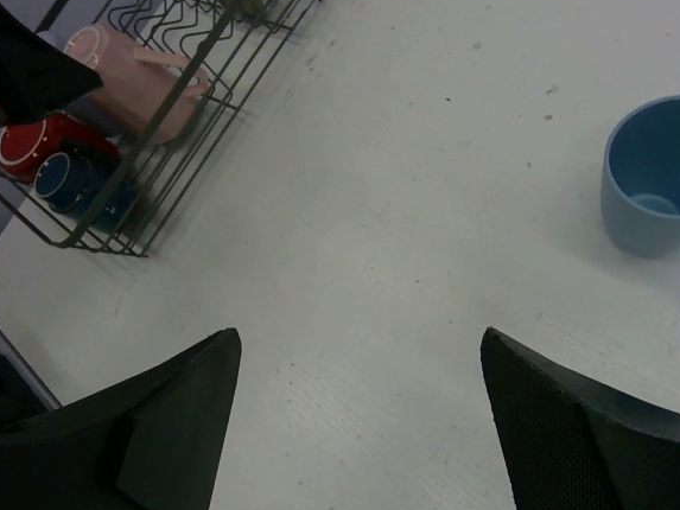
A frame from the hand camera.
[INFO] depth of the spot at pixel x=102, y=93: 46.4 centimeters
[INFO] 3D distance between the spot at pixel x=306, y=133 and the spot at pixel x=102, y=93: 19.9 centimeters
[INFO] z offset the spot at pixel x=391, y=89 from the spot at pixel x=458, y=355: 11.0 centimeters
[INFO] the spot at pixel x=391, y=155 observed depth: 44.6 centimeters
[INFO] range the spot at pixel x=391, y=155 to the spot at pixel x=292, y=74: 17.1 centimeters
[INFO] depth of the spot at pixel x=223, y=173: 52.3 centimeters
